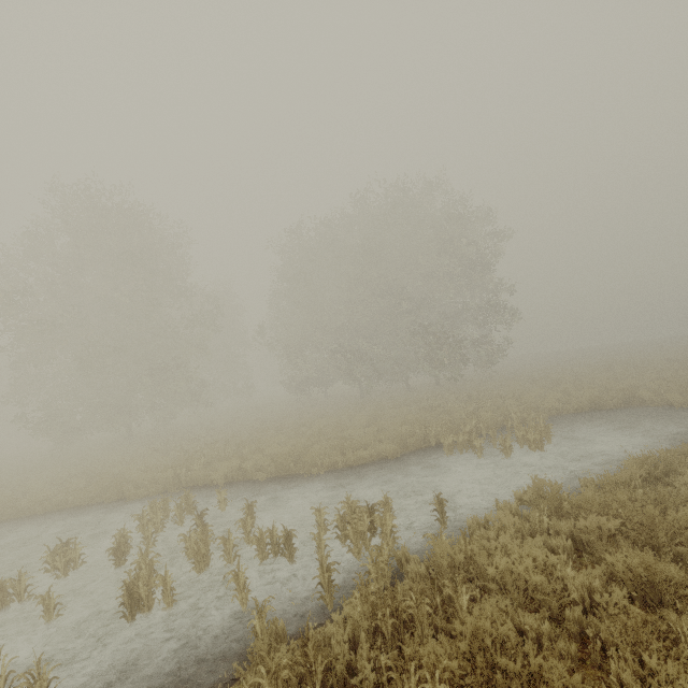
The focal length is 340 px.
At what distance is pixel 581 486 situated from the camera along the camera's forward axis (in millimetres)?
8016

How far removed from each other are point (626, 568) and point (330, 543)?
17.1 ft

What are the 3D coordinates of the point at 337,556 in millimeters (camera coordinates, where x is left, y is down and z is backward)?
(141, 4296, -6961)

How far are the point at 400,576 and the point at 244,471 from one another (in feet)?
29.1

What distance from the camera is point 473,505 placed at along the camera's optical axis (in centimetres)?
816

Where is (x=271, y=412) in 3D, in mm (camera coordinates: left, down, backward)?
(6467, 6083, -30656)

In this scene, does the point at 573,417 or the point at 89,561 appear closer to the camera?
the point at 89,561

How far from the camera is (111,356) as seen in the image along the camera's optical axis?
22.7 meters

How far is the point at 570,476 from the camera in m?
8.83

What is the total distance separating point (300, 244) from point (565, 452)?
23315 millimetres

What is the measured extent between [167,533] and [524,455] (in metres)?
10.8

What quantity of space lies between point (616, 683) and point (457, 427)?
11.7m

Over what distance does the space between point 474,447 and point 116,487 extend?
1316 centimetres

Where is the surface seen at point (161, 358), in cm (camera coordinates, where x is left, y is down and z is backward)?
(1506, 120, -2844)

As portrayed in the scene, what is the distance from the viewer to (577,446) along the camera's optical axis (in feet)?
35.9

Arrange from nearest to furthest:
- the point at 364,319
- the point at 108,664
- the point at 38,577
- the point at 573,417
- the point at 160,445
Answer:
the point at 108,664 < the point at 38,577 < the point at 573,417 < the point at 160,445 < the point at 364,319

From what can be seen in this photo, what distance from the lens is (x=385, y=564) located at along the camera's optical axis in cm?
555

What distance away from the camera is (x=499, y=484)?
9141mm

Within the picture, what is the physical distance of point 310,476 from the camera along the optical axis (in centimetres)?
1207

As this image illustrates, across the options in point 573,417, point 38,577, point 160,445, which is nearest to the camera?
point 38,577

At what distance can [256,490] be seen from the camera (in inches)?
456

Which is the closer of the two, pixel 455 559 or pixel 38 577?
pixel 455 559

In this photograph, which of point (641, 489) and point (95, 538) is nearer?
point (641, 489)
